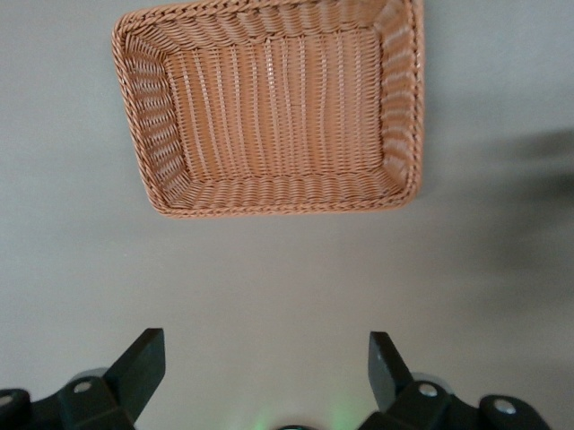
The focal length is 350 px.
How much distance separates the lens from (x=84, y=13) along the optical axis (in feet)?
1.475

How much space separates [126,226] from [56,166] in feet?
0.449

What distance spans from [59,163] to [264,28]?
0.370 meters

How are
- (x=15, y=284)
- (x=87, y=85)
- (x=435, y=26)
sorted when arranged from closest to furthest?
(x=435, y=26), (x=87, y=85), (x=15, y=284)

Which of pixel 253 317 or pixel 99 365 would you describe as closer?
pixel 253 317

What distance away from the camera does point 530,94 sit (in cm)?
41.4

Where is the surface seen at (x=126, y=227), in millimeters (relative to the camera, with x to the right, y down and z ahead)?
(-258, 14, 547)

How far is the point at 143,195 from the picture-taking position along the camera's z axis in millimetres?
526

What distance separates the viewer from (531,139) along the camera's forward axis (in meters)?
0.431

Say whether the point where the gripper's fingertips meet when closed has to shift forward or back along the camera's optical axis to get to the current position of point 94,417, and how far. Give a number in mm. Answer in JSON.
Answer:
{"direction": "back", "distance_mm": 79}

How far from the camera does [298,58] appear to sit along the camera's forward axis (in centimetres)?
43.0

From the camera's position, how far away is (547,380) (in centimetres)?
53.9

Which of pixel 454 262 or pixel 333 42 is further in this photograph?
pixel 454 262

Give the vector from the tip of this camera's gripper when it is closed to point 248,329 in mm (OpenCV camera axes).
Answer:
(-58, 123, 417)

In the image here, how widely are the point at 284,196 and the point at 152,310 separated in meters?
0.327

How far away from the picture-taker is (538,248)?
0.474 meters

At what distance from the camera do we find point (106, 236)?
0.557m

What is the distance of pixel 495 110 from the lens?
0.425 metres

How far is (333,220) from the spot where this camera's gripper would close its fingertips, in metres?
0.349

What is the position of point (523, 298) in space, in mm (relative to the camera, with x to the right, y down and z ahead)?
(339, 116, 501)

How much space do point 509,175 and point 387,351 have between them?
1.372 ft

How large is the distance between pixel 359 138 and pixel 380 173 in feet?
0.175

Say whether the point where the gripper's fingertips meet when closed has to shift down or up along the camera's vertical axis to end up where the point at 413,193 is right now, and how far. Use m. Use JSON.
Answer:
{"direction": "up", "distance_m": 0.092}

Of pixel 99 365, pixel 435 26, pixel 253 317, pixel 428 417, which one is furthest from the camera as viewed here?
pixel 99 365

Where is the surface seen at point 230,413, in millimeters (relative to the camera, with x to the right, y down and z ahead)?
(-113, 367, 651)

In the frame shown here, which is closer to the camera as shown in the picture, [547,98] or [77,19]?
[547,98]

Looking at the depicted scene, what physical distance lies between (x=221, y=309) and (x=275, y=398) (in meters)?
0.201
